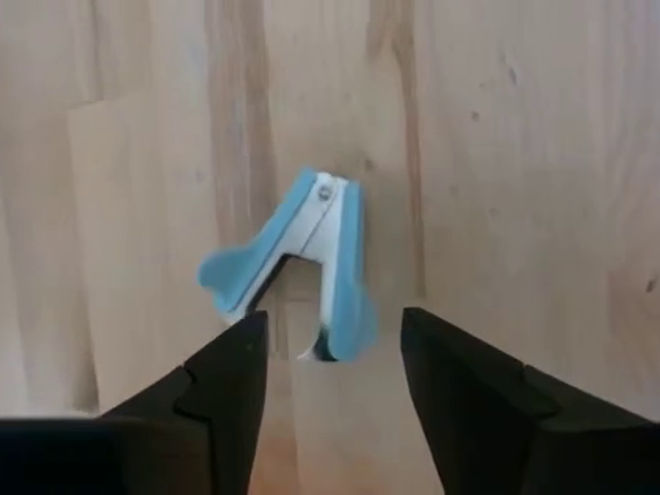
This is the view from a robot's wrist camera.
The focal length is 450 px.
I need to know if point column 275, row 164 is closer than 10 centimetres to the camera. no
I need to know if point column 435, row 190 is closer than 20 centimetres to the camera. yes
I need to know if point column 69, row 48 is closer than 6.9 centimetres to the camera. no
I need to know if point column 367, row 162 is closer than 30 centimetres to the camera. yes
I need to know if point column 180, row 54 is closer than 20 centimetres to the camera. yes
